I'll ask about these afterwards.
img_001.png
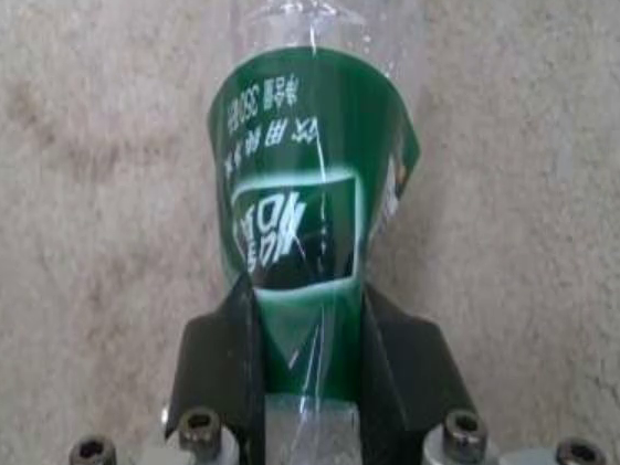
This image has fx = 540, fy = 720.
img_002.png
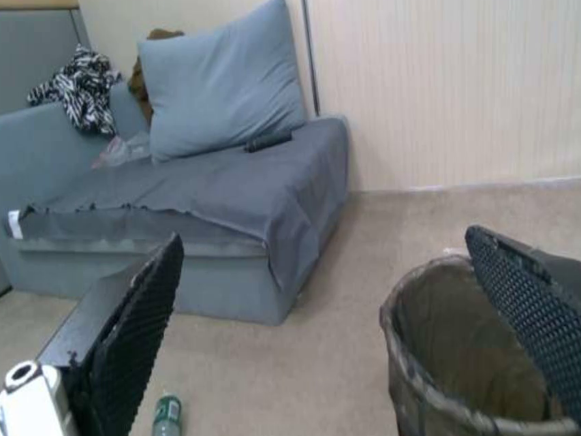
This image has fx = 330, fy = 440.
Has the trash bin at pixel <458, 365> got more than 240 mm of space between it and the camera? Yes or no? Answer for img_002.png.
Yes
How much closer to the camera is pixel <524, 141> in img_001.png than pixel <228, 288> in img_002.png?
729 mm
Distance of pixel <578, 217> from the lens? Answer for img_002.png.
1001 mm
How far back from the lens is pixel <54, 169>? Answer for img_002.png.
1474 mm
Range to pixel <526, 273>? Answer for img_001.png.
178 mm
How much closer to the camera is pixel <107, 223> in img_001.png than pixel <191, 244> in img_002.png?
714 mm
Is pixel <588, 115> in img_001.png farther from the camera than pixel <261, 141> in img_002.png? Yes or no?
No
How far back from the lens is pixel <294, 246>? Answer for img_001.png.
118 mm
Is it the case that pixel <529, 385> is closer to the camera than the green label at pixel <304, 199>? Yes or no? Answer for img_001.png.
No
